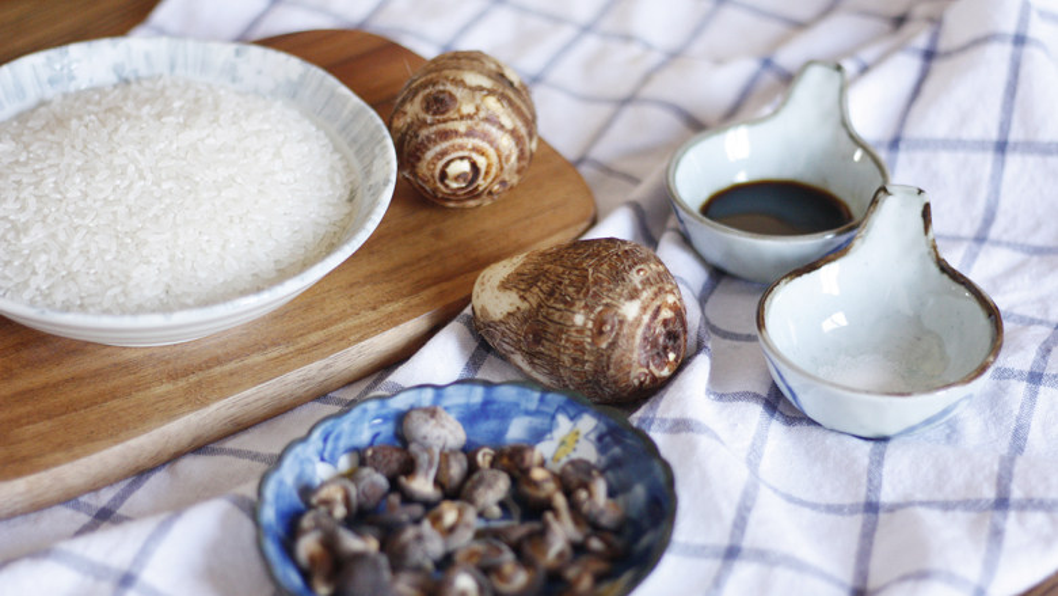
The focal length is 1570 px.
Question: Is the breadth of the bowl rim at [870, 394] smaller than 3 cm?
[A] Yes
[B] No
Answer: [B]

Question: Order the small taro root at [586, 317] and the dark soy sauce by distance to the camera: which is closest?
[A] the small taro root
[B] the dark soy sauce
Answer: [A]

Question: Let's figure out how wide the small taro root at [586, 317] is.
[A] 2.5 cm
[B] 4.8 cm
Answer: [B]

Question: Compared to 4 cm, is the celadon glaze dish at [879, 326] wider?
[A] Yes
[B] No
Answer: [A]

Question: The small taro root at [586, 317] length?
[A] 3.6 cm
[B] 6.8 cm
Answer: [B]

